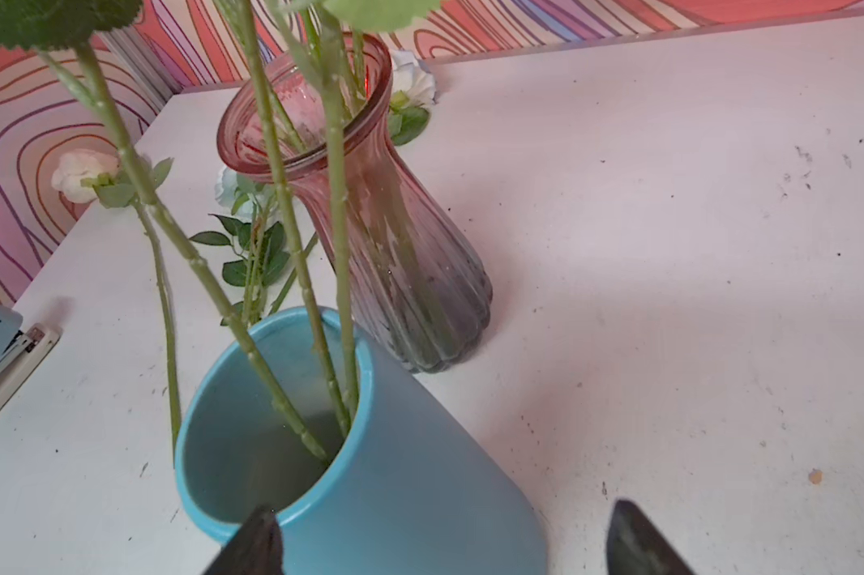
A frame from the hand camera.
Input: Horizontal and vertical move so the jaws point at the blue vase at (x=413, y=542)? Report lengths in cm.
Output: Left by 1.0 cm; down by 8.9 cm.
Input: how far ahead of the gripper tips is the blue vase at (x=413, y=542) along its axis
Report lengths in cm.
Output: About 6.0 cm.
